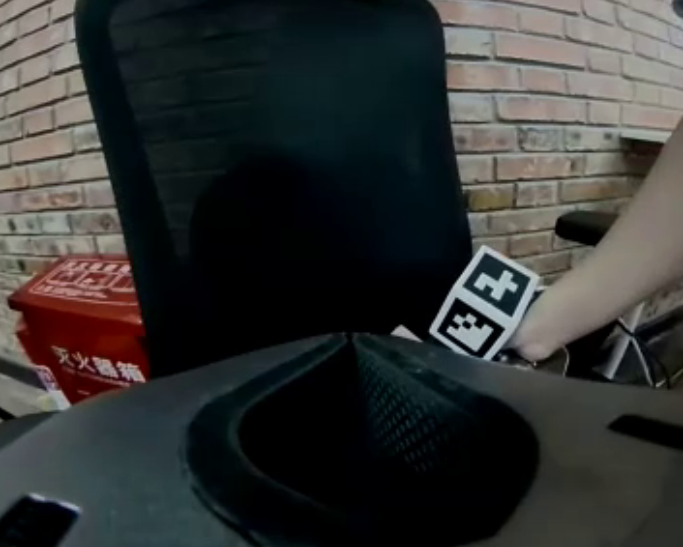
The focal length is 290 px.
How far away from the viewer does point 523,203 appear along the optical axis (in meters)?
0.569

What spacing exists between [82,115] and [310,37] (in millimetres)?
516

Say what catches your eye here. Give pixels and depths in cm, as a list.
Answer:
- brick wall (579, 53): 39.8 cm

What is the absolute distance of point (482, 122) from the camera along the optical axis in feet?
1.576

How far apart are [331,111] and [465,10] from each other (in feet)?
1.211

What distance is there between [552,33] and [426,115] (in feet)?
1.289

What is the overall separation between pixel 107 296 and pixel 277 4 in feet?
1.767

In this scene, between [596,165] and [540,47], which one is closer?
[540,47]

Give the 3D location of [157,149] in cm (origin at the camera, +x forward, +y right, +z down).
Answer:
(26.4, -20.2, -12.4)

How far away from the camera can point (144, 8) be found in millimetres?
206

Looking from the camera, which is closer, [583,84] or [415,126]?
[415,126]

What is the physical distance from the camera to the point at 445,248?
0.438 metres

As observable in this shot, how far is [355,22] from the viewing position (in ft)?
1.034

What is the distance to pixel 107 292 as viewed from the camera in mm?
444

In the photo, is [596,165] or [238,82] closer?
[238,82]

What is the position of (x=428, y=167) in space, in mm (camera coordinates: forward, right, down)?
(400, 132, -155)

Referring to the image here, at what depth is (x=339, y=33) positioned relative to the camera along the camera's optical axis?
1.020ft

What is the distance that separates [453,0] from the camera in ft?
1.175
